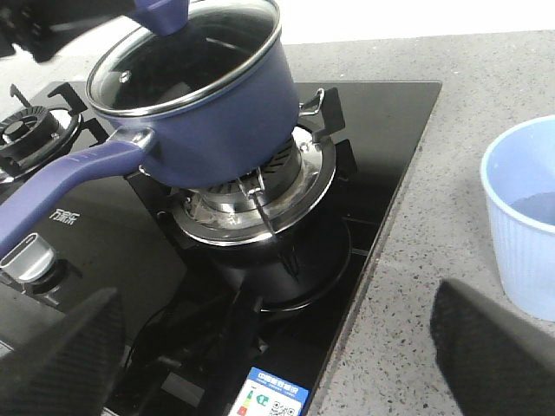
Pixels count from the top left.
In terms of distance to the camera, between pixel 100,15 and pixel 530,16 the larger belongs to pixel 530,16.
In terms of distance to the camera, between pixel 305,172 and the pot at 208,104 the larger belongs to pixel 305,172.
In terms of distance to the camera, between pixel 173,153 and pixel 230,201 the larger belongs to pixel 230,201.
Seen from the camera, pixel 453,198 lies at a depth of 355 mm.
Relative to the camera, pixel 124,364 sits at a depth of 340 mm.
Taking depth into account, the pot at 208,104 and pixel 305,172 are 147 mm apart.
